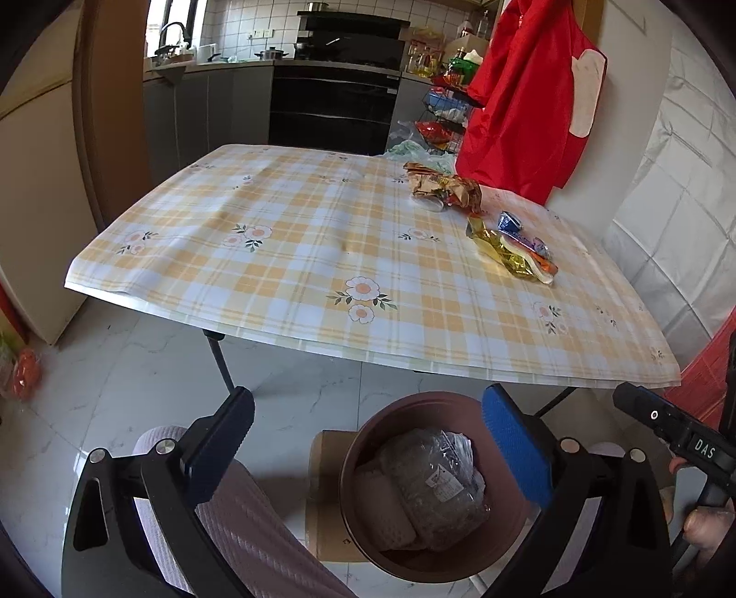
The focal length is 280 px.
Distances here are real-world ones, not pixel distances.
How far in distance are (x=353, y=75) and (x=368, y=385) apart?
6.342 feet

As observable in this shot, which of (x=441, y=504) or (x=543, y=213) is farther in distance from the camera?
(x=543, y=213)

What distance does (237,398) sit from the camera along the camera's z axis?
90 mm

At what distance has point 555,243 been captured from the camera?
0.550 metres

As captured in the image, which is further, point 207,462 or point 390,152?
point 390,152

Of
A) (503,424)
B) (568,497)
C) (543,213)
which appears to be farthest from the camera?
(543,213)

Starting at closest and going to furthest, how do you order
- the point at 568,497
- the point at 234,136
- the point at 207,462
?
the point at 568,497 < the point at 207,462 < the point at 234,136

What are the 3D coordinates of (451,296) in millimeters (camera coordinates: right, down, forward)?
(107, -11, 340)

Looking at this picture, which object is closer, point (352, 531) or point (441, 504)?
point (352, 531)

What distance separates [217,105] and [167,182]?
1577 mm

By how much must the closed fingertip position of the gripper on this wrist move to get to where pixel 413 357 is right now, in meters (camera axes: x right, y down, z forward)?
(0.047, 0.015, 0.140)

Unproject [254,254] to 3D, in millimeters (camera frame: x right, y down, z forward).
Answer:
(-140, -64, 333)

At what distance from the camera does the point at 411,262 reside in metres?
0.374

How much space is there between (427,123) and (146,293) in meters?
1.634

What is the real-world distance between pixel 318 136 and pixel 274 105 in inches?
16.98

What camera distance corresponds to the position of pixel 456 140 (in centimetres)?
128.0

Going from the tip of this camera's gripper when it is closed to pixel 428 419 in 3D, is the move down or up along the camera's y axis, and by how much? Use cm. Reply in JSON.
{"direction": "down", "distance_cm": 13.8}

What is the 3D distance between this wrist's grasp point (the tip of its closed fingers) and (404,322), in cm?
17.3

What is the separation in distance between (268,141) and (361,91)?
812 mm

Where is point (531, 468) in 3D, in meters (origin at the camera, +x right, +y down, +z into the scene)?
(0.049, 0.049, 0.063)

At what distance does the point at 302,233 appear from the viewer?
37.9cm

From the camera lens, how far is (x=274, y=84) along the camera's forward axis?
149.1 cm

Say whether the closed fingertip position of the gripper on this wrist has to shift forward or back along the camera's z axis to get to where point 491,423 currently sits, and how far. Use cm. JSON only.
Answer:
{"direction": "back", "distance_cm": 3.4}

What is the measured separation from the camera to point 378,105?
1637 millimetres

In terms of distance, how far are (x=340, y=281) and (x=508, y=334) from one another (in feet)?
0.698

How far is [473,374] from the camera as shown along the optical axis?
276 millimetres

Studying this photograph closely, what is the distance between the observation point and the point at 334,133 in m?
1.810
